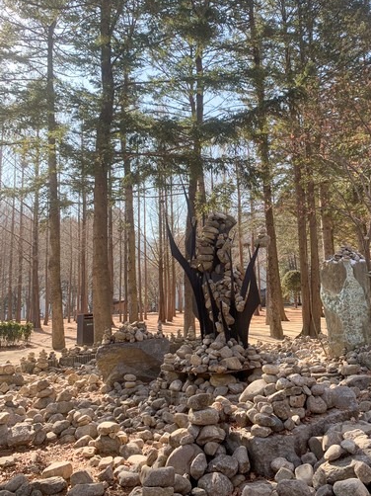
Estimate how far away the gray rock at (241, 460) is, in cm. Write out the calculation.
Edges: (237, 447), (247, 473)
Real span: about 18.7 cm
Apparent span = sqrt((247 - 237)^2 + (473 - 447)^2) = 28 px
Focal length: about 450 px
Distance from the camera = focal length * real span / apparent span = 450 * 18.7 / 28 = 300.5 cm
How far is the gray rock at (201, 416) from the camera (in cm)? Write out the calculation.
Edges: (188, 419), (219, 414)
Real span: about 22.0 cm
Apparent span = sqrt((219 - 188)^2 + (419 - 414)^2) = 31 px
Distance from the camera = focal length * real span / apparent span = 450 * 22.0 / 31 = 319.4 cm
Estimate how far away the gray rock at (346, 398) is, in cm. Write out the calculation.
Edges: (333, 399), (357, 399)
Real span: about 20.2 cm
Apparent span = 357 - 333 = 24 px
Distance from the camera = focal length * real span / apparent span = 450 * 20.2 / 24 = 378.8 cm
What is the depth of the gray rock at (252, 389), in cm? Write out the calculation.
Edges: (238, 398), (266, 384)
Real span: about 28.0 cm
Apparent span = sqrt((266 - 238)^2 + (398 - 384)^2) = 31 px
Distance from the camera = focal length * real span / apparent span = 450 * 28.0 / 31 = 406.5 cm
